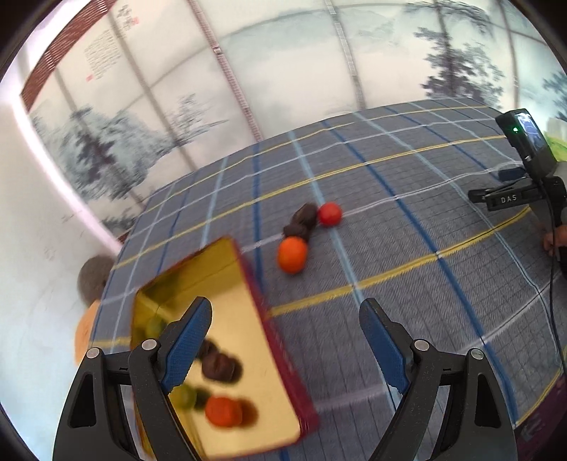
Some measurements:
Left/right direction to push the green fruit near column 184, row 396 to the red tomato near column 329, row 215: right.
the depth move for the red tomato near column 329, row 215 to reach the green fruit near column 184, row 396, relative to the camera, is closer
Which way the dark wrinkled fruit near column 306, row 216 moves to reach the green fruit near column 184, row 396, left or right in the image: left.
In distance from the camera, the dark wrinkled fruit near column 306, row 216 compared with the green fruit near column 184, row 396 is farther.
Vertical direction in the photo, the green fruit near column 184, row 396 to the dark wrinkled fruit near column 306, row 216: up.
